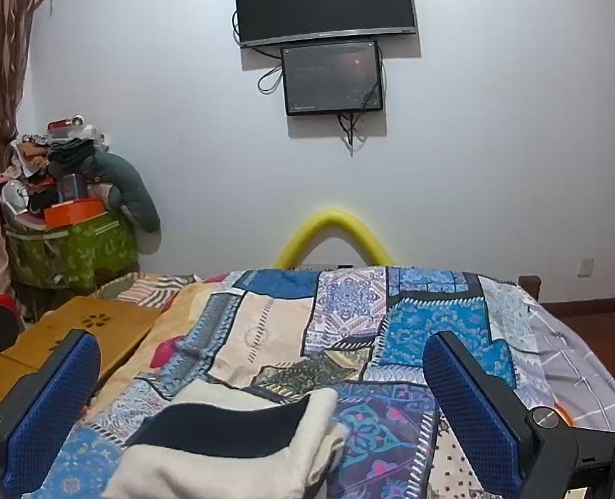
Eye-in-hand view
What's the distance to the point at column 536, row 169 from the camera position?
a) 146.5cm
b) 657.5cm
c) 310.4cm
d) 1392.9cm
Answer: a
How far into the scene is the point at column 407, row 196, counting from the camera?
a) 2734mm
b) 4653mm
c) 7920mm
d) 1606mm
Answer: d
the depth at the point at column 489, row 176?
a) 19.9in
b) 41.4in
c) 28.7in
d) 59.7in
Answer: d
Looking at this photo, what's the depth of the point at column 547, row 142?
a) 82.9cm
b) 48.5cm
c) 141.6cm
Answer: c
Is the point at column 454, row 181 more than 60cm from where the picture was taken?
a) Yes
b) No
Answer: a
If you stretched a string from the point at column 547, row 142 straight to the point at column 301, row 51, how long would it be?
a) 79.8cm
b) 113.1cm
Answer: b
